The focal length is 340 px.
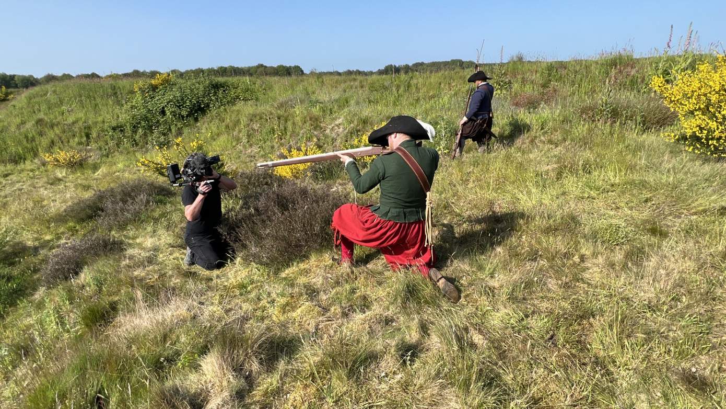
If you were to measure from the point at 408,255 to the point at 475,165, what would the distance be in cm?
331

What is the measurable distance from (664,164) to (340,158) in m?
4.48

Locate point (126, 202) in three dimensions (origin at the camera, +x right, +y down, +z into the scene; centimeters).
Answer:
(-440, -3, 633)

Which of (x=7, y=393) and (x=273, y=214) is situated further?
(x=273, y=214)

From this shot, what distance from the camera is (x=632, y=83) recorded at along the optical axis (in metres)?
8.76

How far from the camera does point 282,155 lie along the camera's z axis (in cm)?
838

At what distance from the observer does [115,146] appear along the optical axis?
38.3 ft

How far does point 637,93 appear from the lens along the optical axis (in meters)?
7.83

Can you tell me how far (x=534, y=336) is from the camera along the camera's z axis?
254 centimetres

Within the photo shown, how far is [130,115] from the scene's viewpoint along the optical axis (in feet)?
40.4

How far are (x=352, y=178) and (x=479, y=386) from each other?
1899mm

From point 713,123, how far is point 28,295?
28.6 ft

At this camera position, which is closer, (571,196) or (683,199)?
(683,199)

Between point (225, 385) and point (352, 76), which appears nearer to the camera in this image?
point (225, 385)

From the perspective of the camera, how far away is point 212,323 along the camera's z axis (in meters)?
2.95

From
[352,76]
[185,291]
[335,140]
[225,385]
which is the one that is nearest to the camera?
[225,385]

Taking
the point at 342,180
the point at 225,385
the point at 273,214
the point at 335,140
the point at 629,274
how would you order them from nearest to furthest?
the point at 225,385
the point at 629,274
the point at 273,214
the point at 342,180
the point at 335,140

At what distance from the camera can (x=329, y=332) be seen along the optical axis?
286 cm

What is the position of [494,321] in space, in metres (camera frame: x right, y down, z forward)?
(1.06, 0.94, 2.73)

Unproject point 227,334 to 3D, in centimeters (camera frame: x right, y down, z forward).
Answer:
(-104, 100, 262)

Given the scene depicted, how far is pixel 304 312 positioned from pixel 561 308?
2.19m

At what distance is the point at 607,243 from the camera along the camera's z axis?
3449 mm

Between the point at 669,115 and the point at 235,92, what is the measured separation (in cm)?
1249
